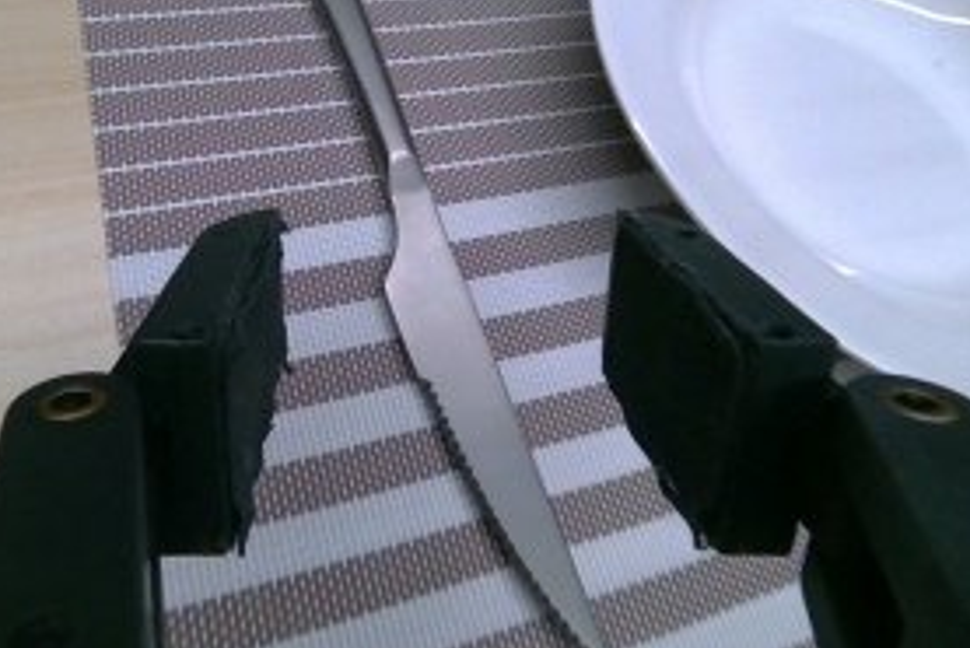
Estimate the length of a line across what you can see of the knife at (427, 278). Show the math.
Actual size ≈ 2.0 cm
Edges: (388, 293), (456, 267)
Apparent size = √((456 − 388)² + (293 − 267)²) = 73 px
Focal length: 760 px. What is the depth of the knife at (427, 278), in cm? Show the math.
Depth = focal length × actual size / apparent size = 760 × 2.0 / 73 = 20.8 cm
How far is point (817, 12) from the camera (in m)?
0.267
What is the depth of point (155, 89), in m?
0.206
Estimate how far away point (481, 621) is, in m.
0.161
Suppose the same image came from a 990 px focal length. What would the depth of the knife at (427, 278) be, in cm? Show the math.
Depth = focal length × actual size / apparent size = 990 × 2.0 / 73 = 27.1 cm
